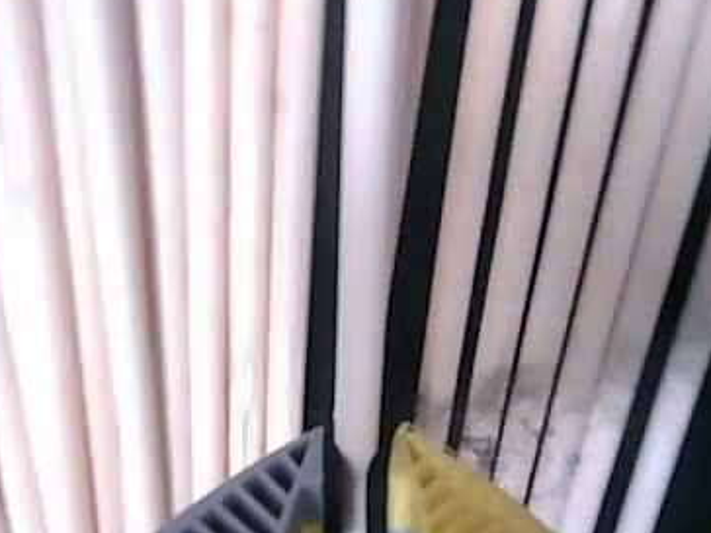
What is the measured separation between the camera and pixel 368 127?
4.31 inches

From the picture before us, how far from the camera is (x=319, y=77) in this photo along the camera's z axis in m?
0.113

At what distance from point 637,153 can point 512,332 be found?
3.1cm

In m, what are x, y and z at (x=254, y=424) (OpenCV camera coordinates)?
(-0.016, 0.025, 0.139)

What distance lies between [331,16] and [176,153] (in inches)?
1.11

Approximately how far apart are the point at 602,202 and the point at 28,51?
0.253 feet

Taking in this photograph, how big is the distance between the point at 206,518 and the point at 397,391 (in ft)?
0.125

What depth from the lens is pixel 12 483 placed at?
0.142 m

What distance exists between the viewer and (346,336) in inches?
4.86

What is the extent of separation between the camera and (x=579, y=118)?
0.116 meters

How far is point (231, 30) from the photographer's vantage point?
113 millimetres

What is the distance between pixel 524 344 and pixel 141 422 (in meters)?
0.060

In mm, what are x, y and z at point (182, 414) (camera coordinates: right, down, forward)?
(-27, 23, 140)

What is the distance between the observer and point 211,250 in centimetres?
12.6

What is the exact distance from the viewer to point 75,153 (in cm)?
11.9

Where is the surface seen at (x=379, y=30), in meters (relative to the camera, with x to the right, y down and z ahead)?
(0.003, -0.027, 0.104)

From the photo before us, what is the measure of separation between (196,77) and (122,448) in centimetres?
6.1

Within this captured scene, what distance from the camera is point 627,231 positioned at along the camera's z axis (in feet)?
0.402
